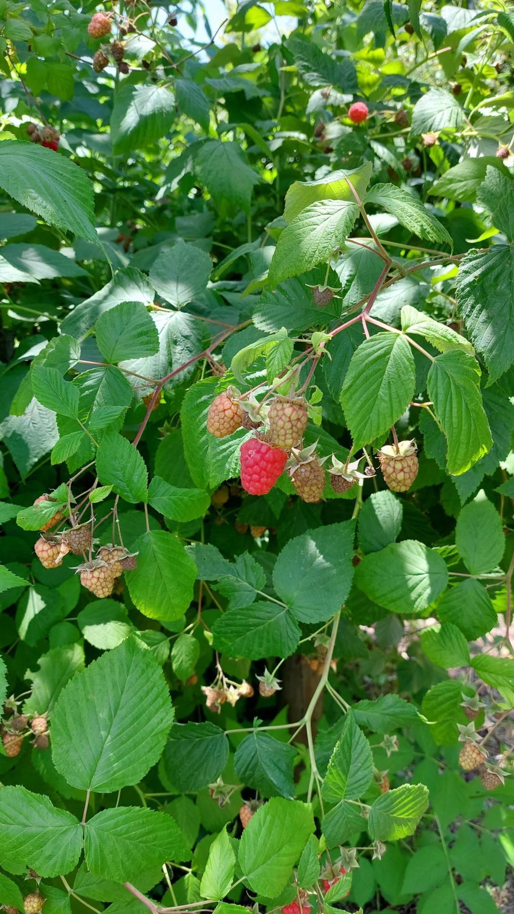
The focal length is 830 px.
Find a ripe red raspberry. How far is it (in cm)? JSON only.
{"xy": [261, 466], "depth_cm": 30.7}
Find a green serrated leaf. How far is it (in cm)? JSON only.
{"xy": [113, 720], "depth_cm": 37.1}
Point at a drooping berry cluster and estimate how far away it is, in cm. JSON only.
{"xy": [106, 570], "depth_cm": 34.8}
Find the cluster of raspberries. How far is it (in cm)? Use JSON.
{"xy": [292, 452], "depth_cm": 32.1}
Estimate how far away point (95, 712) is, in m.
0.373
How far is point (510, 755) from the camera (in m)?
0.411
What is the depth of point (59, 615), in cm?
47.0
